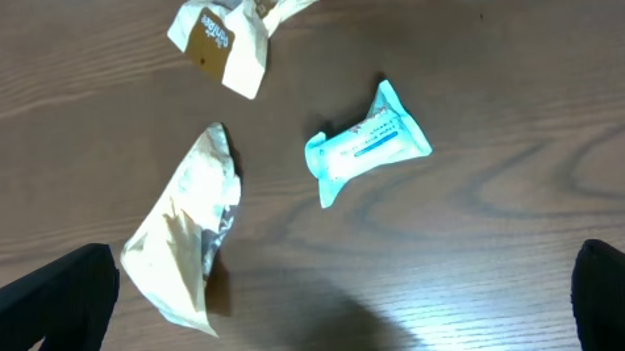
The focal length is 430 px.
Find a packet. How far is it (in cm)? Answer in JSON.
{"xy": [386, 140], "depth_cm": 41.5}
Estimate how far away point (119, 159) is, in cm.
51.7
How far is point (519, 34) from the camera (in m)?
0.450
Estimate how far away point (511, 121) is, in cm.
43.5
